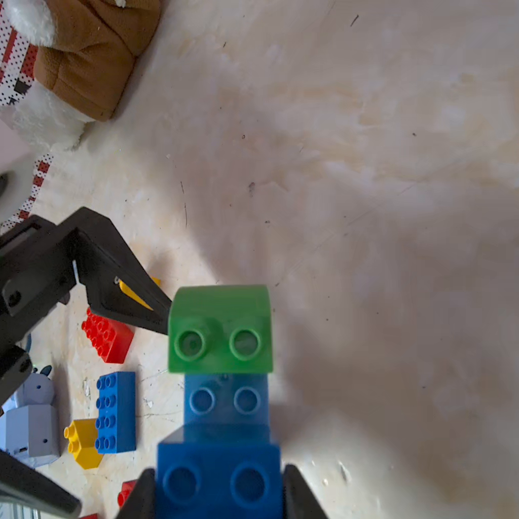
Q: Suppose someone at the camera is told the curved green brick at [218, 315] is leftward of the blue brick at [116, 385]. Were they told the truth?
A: no
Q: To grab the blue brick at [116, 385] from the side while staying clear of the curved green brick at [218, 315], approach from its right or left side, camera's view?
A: left
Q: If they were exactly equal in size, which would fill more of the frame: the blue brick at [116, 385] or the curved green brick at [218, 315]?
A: the curved green brick
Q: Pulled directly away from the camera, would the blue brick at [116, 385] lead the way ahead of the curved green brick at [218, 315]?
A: yes
